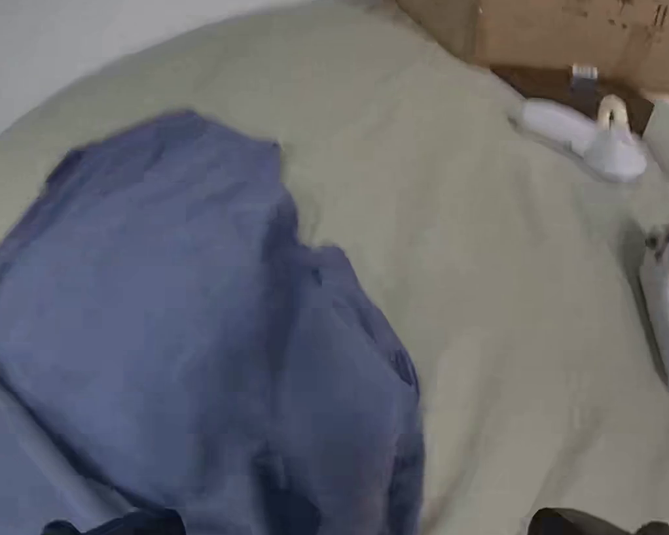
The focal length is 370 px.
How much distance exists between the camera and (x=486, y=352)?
0.677ft

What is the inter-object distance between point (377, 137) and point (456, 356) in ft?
0.78

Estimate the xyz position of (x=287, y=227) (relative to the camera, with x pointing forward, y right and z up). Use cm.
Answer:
(28.4, -3.6, 3.1)

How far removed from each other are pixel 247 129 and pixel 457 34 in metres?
0.33

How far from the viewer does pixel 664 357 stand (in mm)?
180

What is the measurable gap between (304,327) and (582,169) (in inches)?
11.83

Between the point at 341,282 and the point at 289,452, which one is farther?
the point at 341,282

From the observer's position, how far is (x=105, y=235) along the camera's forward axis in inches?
12.05

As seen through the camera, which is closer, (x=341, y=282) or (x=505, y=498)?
(x=505, y=498)

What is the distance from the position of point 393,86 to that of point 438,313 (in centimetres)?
32.6

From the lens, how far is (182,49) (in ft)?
2.51

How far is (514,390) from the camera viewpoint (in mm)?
189

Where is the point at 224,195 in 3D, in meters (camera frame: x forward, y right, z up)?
(0.314, -0.095, 0.064)

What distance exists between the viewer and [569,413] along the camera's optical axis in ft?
0.57

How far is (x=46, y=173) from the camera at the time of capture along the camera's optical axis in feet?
1.65

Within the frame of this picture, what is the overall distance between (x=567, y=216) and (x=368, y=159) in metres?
0.18

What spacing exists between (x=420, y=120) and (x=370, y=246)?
18.6 cm

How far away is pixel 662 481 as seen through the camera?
136 mm

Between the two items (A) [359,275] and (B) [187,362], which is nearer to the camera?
(B) [187,362]

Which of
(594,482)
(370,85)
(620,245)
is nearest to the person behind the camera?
(594,482)

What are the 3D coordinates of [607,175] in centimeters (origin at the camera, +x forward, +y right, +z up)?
(28.8, 25.3, 10.2)

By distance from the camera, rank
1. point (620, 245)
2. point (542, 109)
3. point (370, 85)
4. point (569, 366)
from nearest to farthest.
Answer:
point (569, 366) < point (620, 245) < point (542, 109) < point (370, 85)

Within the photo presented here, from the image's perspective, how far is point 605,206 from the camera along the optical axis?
0.27 meters
